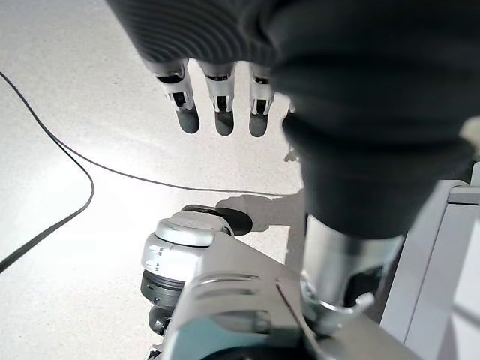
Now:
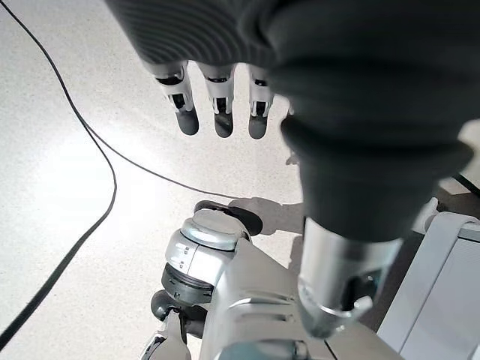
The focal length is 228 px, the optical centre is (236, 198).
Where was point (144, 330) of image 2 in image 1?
[145, 348]
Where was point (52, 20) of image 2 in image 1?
[9, 46]
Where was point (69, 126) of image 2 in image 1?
[39, 149]
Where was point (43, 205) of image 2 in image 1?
[23, 233]
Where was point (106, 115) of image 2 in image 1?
[75, 132]
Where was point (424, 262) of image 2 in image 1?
[418, 233]
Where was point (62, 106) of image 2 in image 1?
[30, 130]
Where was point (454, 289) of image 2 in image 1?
[452, 255]
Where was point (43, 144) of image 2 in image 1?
[14, 171]
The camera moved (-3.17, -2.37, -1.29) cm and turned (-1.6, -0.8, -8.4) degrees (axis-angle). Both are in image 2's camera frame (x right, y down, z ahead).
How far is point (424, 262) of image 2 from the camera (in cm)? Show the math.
Same point in image 1: (418, 233)
Lens distortion: small
Without the rotation = (418, 233) rotated by (1.6, 0.8, 8.4) degrees = (416, 253)
Shift in y = 253 − 262 = -9 px, too small to triangulate
Depth ≈ 61.9 cm
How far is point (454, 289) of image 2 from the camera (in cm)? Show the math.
Same point in image 1: (452, 255)
Lens distortion: small
Without the rotation = (452, 255) rotated by (1.6, 0.8, 8.4) degrees = (446, 280)
Shift in y = 280 − 289 = -9 px, too small to triangulate
Depth ≈ 52.1 cm
